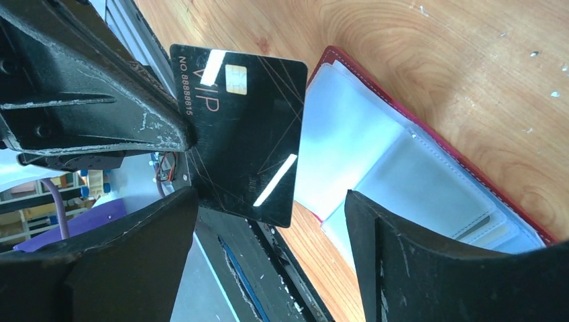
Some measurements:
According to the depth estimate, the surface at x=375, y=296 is 9.9 centimeters from the camera.
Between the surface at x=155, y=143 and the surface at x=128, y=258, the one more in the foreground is the surface at x=128, y=258.
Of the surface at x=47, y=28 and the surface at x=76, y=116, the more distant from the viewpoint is the surface at x=76, y=116.
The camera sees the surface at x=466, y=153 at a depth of 14.1 centimeters.
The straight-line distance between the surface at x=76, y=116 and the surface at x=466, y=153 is 18.9 centimeters.
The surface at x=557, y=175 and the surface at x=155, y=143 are 17.2 centimeters apart.
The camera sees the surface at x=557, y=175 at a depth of 11.8 centimeters.
